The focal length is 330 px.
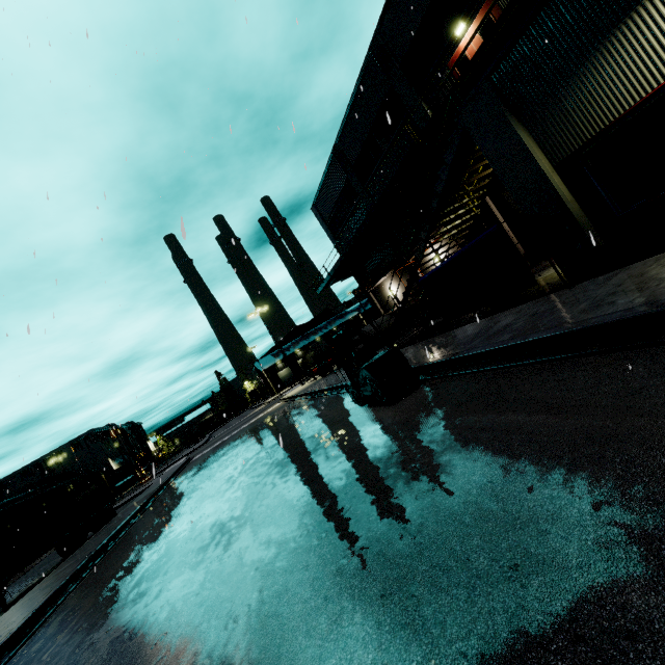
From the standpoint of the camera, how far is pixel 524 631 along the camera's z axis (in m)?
1.88

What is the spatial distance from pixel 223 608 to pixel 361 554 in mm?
1968

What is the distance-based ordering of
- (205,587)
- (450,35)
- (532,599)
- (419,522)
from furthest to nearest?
(450,35) → (205,587) → (419,522) → (532,599)

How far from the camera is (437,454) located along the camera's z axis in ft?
14.5

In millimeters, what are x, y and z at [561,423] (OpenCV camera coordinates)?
(2397, 951, 3479)

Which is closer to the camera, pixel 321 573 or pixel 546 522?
pixel 546 522

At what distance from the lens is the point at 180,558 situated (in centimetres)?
666

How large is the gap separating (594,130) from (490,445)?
6.49 metres

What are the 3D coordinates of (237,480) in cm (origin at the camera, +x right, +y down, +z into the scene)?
(-303, 472, 1060)

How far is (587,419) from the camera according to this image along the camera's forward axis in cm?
329

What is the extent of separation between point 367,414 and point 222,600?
17.4 ft

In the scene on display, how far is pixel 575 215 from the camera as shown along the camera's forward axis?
709 centimetres

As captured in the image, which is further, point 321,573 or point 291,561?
point 291,561

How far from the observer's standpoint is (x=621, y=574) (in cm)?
186

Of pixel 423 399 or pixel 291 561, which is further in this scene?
pixel 423 399

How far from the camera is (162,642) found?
4.05m

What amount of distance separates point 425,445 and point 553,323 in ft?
10.5

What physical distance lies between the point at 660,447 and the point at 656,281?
3657mm

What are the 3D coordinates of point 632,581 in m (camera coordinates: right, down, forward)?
(1.62, 1.35, 1.80)

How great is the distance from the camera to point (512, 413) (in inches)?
169

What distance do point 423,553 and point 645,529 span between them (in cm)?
159

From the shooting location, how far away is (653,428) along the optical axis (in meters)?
2.70

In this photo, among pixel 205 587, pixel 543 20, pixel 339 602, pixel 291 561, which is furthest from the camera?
pixel 543 20
